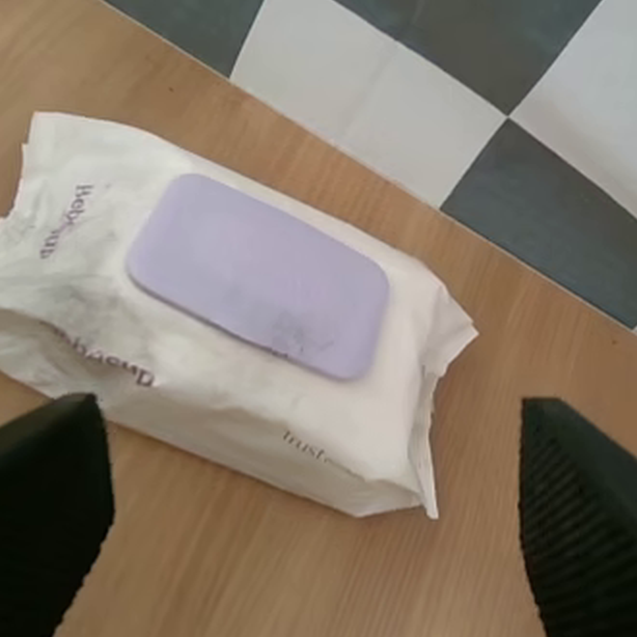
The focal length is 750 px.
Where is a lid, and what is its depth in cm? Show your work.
Position in the image: (259, 273)
Opposite edges: (148, 219), (378, 334)
Span in pixels = √((378 - 148)² + (334 - 219)²) = 257 px
True span ≈ 11.0 cm
Distance = focal length · true span / span in pixels = 750 · 11.0 / 257 = 32.1 cm
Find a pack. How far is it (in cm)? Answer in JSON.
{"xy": [68, 332], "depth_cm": 29.0}
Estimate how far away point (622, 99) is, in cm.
38.5
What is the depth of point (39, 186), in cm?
34.6
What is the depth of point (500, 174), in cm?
46.6
